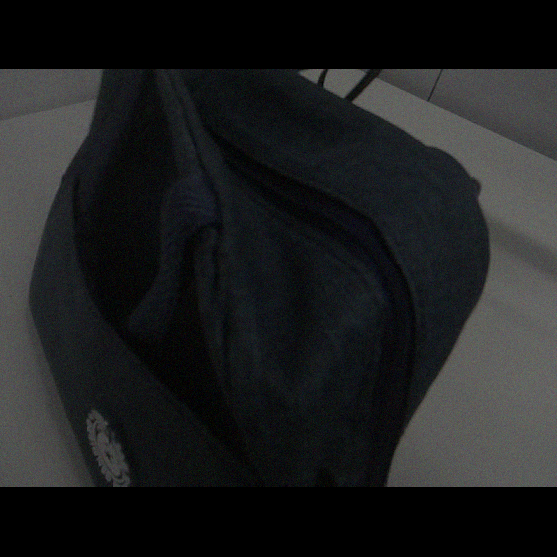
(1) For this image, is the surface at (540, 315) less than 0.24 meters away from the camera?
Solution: nope
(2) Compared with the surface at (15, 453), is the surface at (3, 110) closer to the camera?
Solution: nope
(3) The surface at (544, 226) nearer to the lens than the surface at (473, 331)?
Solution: nope
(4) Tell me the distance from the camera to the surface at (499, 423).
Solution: 0.257 meters
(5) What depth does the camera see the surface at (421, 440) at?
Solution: 0.241 meters
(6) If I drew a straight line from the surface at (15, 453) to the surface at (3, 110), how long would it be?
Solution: 0.295 meters
